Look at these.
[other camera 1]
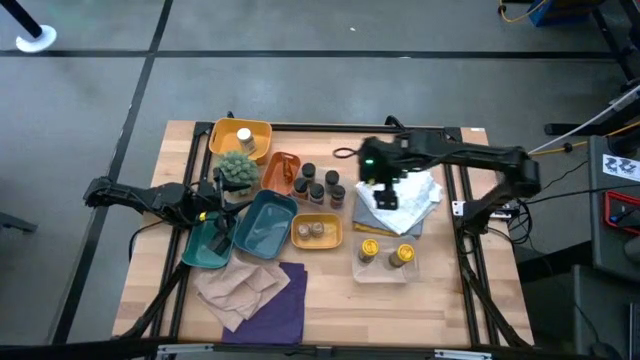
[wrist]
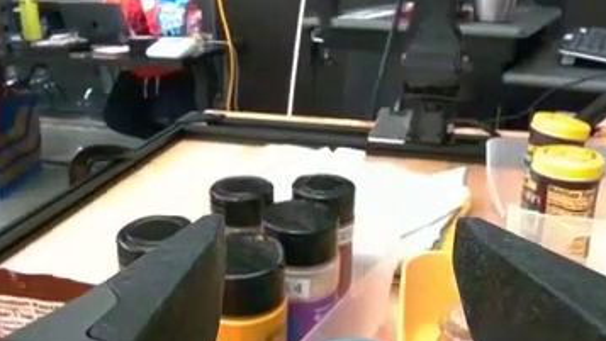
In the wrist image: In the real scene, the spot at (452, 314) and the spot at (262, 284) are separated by 12cm, point to point.
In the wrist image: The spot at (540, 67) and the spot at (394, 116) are 35cm apart.
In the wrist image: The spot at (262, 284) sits 26cm from the camera.
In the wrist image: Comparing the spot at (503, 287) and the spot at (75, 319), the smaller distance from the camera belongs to the spot at (75, 319).
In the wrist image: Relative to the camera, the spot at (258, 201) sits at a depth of 36cm.
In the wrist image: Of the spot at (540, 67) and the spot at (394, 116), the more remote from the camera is the spot at (540, 67).
